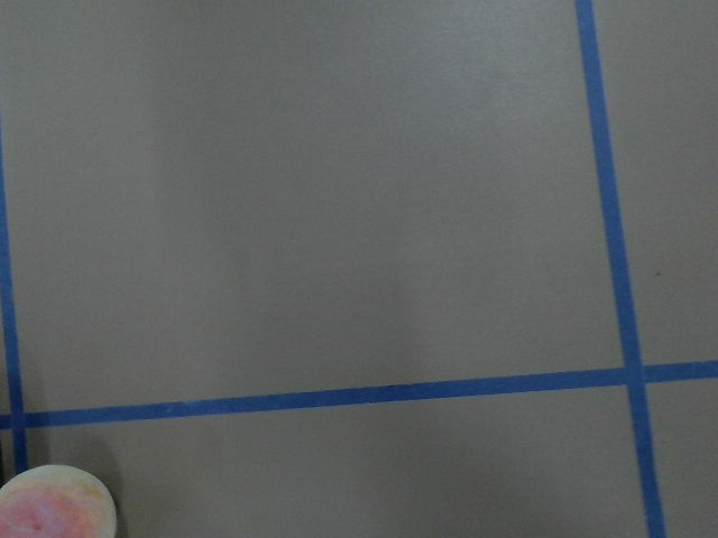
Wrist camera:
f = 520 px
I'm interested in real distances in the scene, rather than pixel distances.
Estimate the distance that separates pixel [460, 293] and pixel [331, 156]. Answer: 118 mm
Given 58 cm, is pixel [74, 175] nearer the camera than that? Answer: yes
